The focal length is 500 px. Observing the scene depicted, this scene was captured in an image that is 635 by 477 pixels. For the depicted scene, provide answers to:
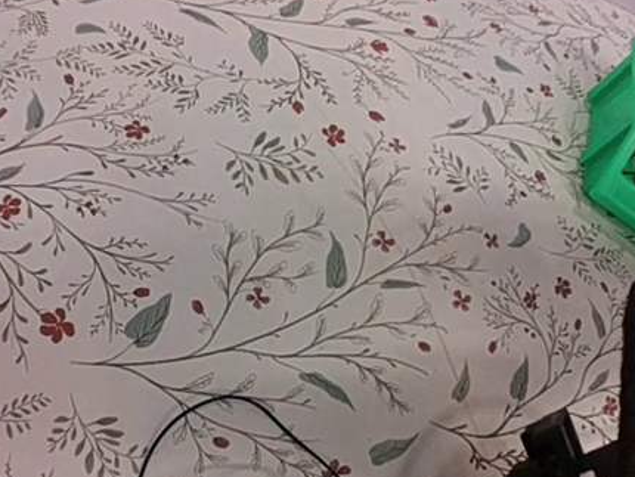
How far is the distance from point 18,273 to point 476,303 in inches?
10.75

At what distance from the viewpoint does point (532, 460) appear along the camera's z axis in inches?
7.31

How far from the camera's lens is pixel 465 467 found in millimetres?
264

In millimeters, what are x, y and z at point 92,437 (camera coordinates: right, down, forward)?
(-112, 97, 218)

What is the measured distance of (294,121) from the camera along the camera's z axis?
1.071ft

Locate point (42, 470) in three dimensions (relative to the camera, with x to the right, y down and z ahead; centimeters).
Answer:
(-13.6, 11.2, 20.3)

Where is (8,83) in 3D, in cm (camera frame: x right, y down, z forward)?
(-20.4, -10.3, 27.9)

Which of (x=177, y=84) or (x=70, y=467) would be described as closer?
(x=70, y=467)

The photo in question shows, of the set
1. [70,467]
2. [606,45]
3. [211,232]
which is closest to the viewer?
[70,467]

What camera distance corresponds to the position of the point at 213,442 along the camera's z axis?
234mm

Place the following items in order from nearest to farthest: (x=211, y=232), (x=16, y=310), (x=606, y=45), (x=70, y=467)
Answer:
(x=70, y=467), (x=16, y=310), (x=211, y=232), (x=606, y=45)

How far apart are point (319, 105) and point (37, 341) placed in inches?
9.12

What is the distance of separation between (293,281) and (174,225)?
0.242 ft

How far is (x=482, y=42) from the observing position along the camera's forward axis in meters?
0.427

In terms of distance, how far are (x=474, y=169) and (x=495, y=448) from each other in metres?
0.196

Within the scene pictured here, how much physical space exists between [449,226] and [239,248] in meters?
0.140

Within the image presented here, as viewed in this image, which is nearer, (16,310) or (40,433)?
(40,433)

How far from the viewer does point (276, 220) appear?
0.964 ft

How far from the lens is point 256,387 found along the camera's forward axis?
25.2cm

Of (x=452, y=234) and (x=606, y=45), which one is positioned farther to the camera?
(x=606, y=45)

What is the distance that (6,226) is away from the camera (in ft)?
0.804

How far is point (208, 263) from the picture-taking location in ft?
0.891

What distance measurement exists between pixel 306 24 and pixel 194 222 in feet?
0.625
